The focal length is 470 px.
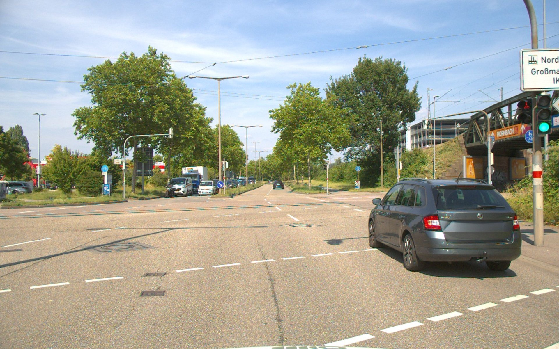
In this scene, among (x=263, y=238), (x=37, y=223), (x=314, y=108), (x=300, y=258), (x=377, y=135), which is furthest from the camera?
(x=377, y=135)

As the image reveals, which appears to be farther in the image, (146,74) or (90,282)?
(146,74)

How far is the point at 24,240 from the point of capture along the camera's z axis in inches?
446

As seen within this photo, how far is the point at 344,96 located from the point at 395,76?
23.4 ft

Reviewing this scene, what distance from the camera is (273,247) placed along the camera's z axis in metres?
10.1

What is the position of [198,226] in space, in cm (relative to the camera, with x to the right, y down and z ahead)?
(-260, 159, 1420)

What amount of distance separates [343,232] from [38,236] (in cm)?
796

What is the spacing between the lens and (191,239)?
1142cm

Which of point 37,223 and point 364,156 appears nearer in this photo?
point 37,223

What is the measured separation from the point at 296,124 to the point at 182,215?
42776 millimetres

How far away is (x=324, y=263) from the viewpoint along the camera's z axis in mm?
8295

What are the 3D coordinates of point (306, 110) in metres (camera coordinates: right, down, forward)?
(2.61, -6.88, 55.30)

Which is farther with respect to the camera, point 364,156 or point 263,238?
point 364,156

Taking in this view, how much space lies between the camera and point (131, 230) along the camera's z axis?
1320cm

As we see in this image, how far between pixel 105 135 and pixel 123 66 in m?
6.13

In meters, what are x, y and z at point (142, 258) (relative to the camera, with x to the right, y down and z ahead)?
(-2.61, 1.54, 8.69)

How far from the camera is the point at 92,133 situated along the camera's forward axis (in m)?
44.1

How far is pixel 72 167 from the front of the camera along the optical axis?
48950 millimetres

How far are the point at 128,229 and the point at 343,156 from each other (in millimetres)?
51654

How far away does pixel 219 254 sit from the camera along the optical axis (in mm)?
9110

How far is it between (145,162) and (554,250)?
135 ft

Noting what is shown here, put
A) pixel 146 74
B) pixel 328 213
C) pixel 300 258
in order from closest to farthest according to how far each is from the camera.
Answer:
pixel 300 258, pixel 328 213, pixel 146 74

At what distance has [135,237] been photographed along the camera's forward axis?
11771 millimetres
